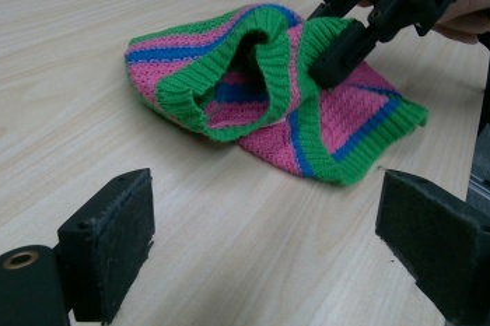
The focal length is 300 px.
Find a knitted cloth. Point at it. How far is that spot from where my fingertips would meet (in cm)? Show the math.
Where the fingertips would meet: at (267, 185), depth: about 11.2 cm
Knitted cloth: at (220, 77), depth: about 18.2 cm
Ahead = object depth - fingertip depth = 18.2 - 11.2 = 7.0 cm
Right of the fingertips: about -2.1 cm
Down from the fingertips: about -6.0 cm
Straight-line distance = sqrt(ahead^2 + right^2 + down^2) = sqrt(7.0^2 + (-2.1)^2 + (-6.0)^2) = 9.5 cm
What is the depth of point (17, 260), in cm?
6.2
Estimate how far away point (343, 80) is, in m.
0.19
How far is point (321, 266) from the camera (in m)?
0.15
